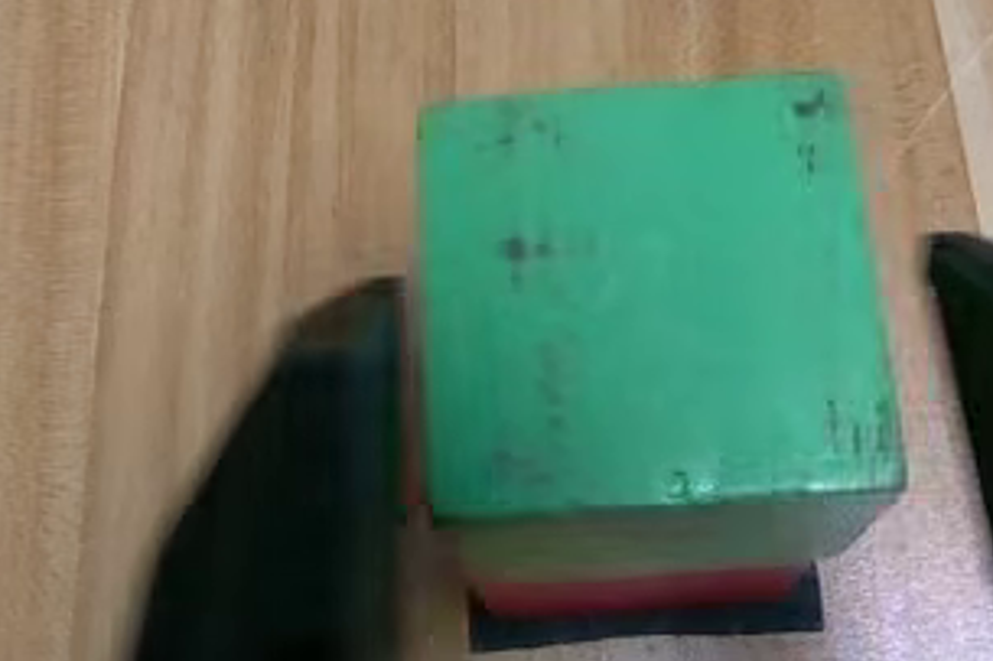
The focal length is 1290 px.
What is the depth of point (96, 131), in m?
0.220
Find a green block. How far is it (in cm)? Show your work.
Location: (649, 297)
Edge pixels: (421, 362), (888, 320)
Size in the image = sqrt((888 - 421)^2 + (362 - 320)^2) = 469 px
Real size ≈ 4.3 cm
Distance = focal length * real size / size in the image = 1290 * 4.3 / 469 = 11.8 cm
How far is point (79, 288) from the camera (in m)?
0.209
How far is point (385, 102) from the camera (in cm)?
21.9
